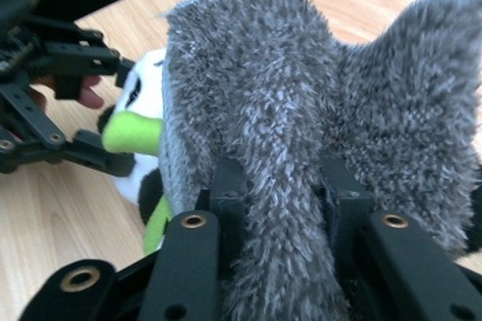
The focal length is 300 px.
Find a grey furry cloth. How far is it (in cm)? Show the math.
Position in the image: (282, 95)
Edges: (161, 153), (476, 161)
Apparent span = sqrt((476 - 161)**2 + (161 - 153)**2) = 315 px
True span ~ 9.3 cm
Depth = focal length * true span / apparent span = 300 * 9.3 / 315 = 8.9 cm
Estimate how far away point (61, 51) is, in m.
0.20
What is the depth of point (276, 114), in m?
0.09
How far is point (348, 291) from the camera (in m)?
0.08
